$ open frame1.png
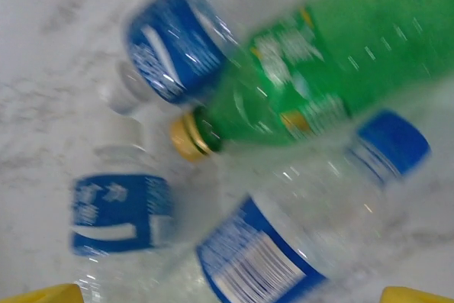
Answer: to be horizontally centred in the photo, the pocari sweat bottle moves right.
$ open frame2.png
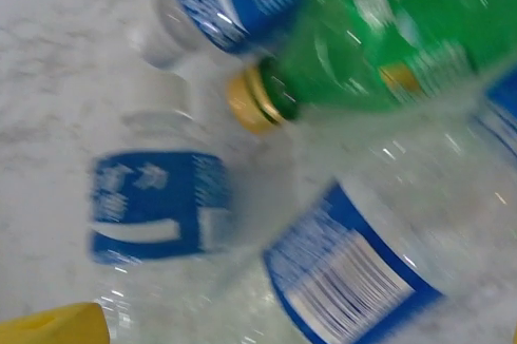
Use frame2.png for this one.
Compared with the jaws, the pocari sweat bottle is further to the left in the image.
